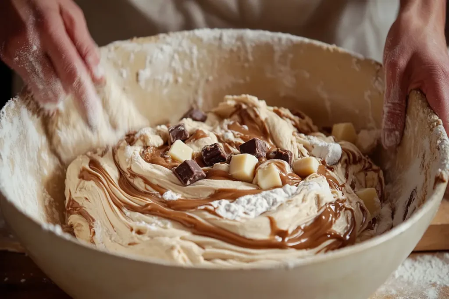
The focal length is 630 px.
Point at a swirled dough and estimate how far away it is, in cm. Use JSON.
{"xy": [218, 200], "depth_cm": 50.7}
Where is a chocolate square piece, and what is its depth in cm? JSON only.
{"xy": [189, 172], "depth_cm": 53.3}
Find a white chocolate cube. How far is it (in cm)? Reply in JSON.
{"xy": [370, 200], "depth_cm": 54.0}
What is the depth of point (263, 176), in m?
0.525
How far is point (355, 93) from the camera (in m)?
0.649
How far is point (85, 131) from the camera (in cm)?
59.3
